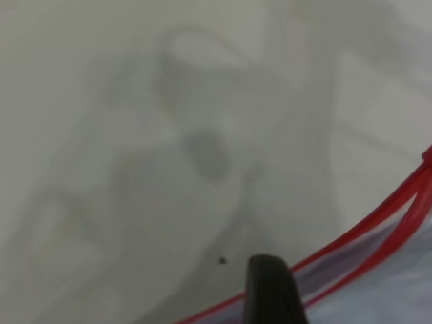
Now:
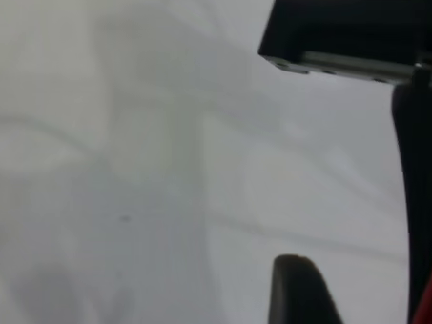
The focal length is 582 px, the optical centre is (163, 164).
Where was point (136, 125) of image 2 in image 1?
[290, 52]
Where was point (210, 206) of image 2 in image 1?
[341, 121]
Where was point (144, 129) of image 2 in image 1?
[296, 56]
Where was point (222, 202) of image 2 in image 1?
[351, 120]
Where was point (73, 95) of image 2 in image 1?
[245, 23]
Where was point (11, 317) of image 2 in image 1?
[187, 163]
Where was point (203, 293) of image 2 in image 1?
[325, 181]
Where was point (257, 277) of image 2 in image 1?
[372, 181]
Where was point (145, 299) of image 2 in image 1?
[280, 175]
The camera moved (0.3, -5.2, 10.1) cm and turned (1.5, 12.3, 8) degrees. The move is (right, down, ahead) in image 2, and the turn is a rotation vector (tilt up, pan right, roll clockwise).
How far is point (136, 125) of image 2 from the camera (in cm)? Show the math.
Match in image 1: (290, 52)
Lens distortion: small
With the camera's turn undone = (290, 52) rotated by (-1.5, -12.3, -8) degrees = (148, 62)
Shift in y = 62 - 125 = -63 px
Pixels from centre = 62 - 164 = -102 px
Depth = (focal length * move down - pixels from centre * move ahead) / shift = (582 * (-5.2) - (-102) * 10.1) / (-63) = (-3026.4 - (-1030.2)) / (-63) = -1996.2 / (-63) = 31.7 cm
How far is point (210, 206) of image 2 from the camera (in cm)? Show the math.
Match in image 1: (341, 121)
Lens distortion: small
With the camera's turn undone = (341, 121) rotated by (-1.5, -12.3, -8) degrees = (205, 123)
Shift in y = 123 - 206 = -83 px
Pixels from centre = 123 - 164 = -41 px
Depth = (focal length * move down - pixels from centre * move ahead) / shift = (582 * (-5.2) - (-41) * 10.1) / (-83) = (-3026.4 - (-414.1)) / (-83) = -2612.3 / (-83) = 31.5 cm
